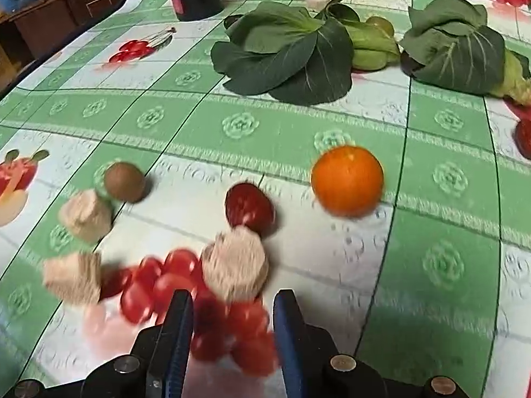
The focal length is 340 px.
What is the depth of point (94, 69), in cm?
31.5
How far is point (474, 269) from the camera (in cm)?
11.8
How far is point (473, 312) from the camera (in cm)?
10.8
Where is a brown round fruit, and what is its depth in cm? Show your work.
Position in the image: (123, 179)
Edges: (120, 200), (130, 162)
Apparent span = √((130 - 120)² + (200 - 162)²) = 39 px
Real span ≈ 2.1 cm
Depth = focal length × real span / apparent span = 340 × 2.1 / 39 = 18.3 cm
